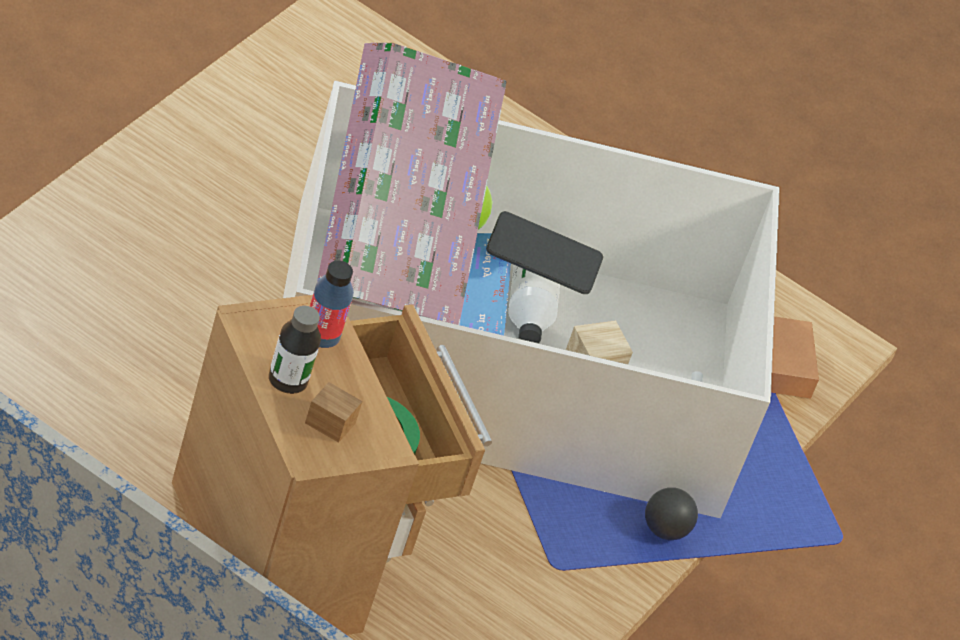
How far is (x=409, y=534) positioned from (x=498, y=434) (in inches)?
12.50

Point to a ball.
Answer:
(671, 513)

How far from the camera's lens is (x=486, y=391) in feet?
14.634

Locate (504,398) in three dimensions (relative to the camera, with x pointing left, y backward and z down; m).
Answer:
(-0.030, -4.466, 0.098)

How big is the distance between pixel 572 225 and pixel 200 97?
21.65 inches

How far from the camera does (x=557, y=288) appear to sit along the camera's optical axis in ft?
15.518

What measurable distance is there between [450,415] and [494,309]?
1.182 feet

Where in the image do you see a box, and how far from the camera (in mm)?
(413, 180), 4397 mm

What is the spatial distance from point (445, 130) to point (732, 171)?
5.592 ft

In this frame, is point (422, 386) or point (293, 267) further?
point (293, 267)

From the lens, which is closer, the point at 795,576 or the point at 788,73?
the point at 795,576

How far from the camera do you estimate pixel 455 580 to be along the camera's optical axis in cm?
440.5

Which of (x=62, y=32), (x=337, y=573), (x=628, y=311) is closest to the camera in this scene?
(x=337, y=573)

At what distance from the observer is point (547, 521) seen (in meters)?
4.507

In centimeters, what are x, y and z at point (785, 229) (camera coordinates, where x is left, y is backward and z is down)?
(-51.0, -599.2, -15.1)

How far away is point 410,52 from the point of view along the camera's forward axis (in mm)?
4384

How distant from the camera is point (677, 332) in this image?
15.746ft

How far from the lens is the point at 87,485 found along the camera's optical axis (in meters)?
4.211

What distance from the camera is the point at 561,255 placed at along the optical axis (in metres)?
4.604
